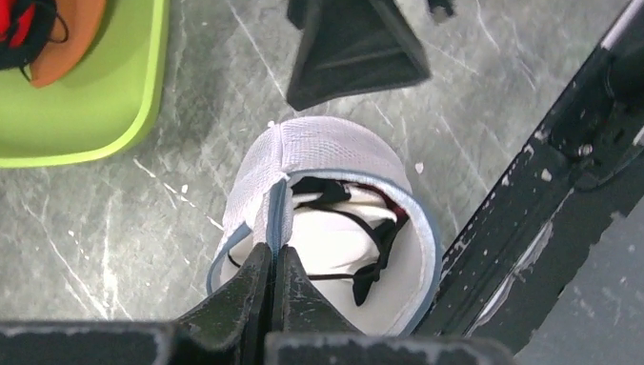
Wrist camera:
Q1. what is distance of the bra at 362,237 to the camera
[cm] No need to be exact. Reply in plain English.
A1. Measured from the camera, the bra at 362,237 is 32cm away.

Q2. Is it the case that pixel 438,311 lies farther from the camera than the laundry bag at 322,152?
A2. Yes.

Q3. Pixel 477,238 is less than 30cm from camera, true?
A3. No.

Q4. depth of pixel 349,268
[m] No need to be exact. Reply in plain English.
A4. The z-distance from the camera to pixel 349,268 is 0.33m.

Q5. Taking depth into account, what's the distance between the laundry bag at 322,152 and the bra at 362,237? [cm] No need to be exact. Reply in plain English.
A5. Measured in 3D, the distance from the laundry bag at 322,152 to the bra at 362,237 is 9cm.

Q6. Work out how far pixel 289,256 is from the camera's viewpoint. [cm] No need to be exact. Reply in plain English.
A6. Pixel 289,256 has a depth from the camera of 12cm.

